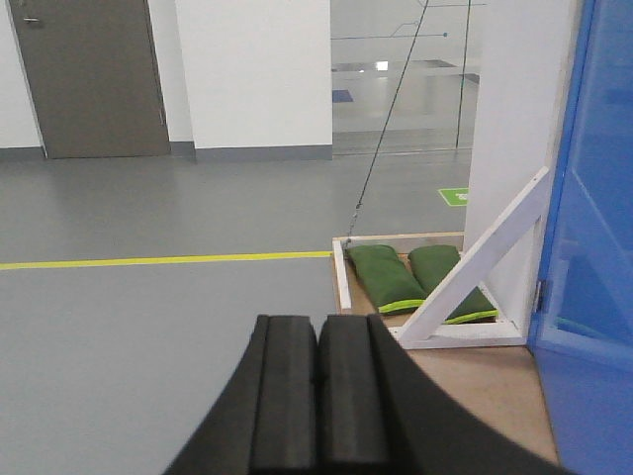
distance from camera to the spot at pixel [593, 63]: 1.08m
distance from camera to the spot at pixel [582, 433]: 0.99m
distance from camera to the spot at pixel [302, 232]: 2.33m
